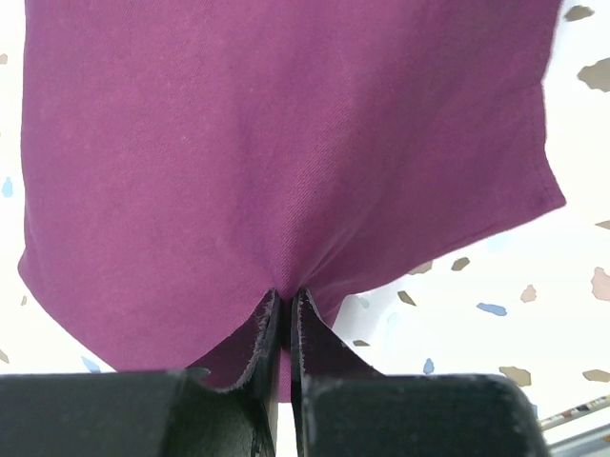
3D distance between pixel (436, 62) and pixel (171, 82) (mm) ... 108
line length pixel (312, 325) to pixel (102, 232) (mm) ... 130
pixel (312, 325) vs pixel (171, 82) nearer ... pixel (312, 325)
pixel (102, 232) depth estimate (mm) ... 179
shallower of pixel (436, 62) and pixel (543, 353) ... pixel (436, 62)
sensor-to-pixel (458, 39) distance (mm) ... 134
